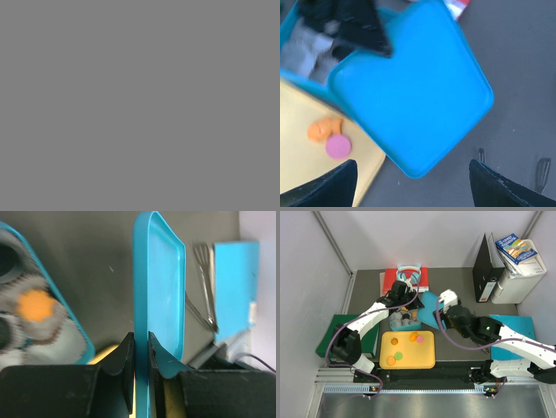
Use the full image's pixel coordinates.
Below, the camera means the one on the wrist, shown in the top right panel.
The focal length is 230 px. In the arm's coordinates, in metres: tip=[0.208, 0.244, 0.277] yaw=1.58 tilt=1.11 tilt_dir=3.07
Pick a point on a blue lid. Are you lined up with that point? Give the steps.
Blue lid: at (413, 102)
Spot straight below the gripper: (388, 178)
Error right in the image ≈ 0.020 m
Error up in the image ≈ 0.091 m
Image right, in the arm's axes = (cos(yaw), sin(yaw)) = (cos(1.58), sin(1.58)) = (-0.009, 1.000)
Image up, in the arm's axes = (-sin(yaw), cos(yaw)) = (-1.000, -0.009)
Move = error right × image right + error up × image up = 0.020 × (-0.009, 1.000) + 0.091 × (-1.000, -0.009) = (-0.091, 0.019) m
New position = tip + move = (0.208, 0.244) + (-0.091, 0.019) = (0.117, 0.263) m
Distance to move = √((-0.091)² + 0.019²) = 0.093 m
Lined up (within 0.02 m)? 0.093 ≥ 0.02, so no
